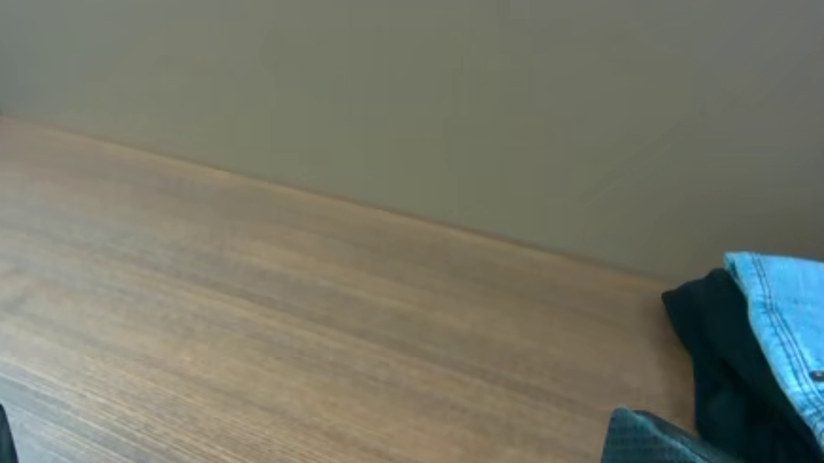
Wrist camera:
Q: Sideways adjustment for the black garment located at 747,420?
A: 25.3 cm right
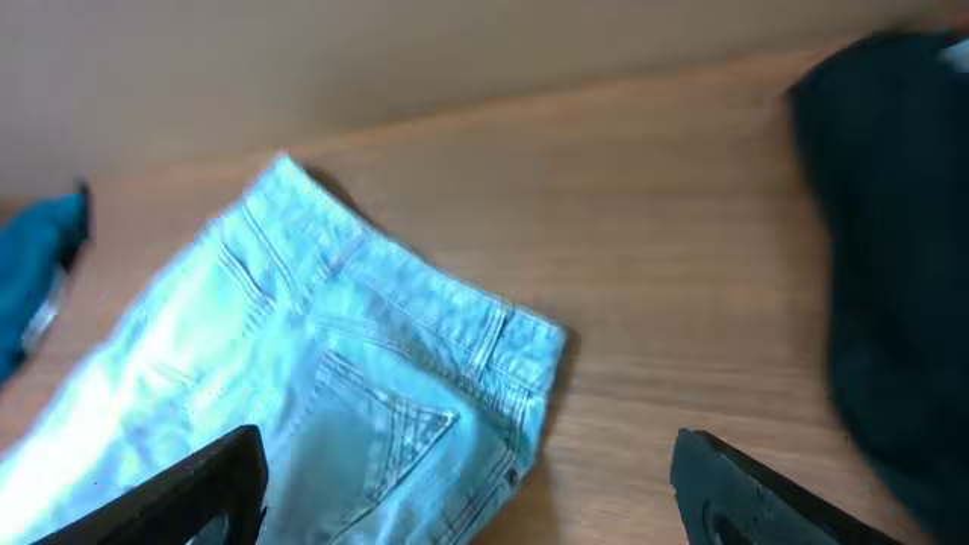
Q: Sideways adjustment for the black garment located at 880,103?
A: 17.2 cm right
